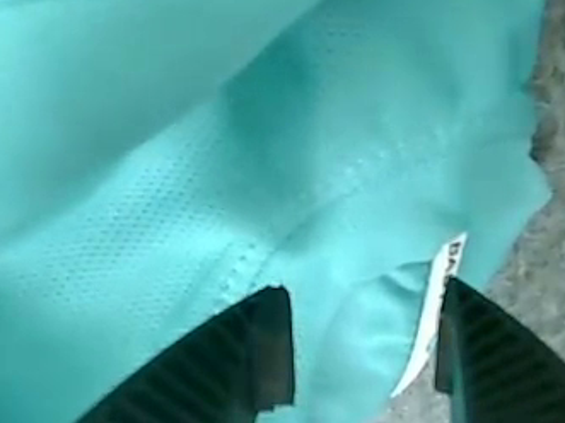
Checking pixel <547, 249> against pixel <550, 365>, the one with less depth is pixel <550, 365>.
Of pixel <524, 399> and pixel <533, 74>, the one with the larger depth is pixel <533, 74>.
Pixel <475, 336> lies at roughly 11 cm from the camera.
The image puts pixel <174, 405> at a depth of 10 cm.
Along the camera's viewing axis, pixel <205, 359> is 11 cm out.
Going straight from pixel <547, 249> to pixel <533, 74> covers 4 cm.
